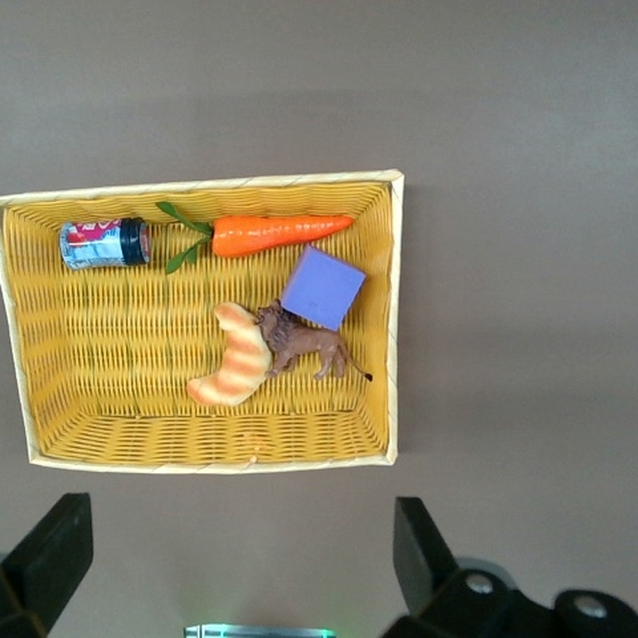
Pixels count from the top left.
What's the left-right separation from the fingertips to the orange carrot seen at (239, 235)? Tell me briefly.
Answer:
Maybe 0.028 meters to the left.
fingers to the yellow basket seen at (109, 342) how far
Tell me briefly.
Answer:
0.443 meters away.
Tell me whether the orange carrot seen at (239, 235) is above or below the gripper axis in the wrist view, and how far. Tell me briefly.
Answer:
Just 0.103 meters up.
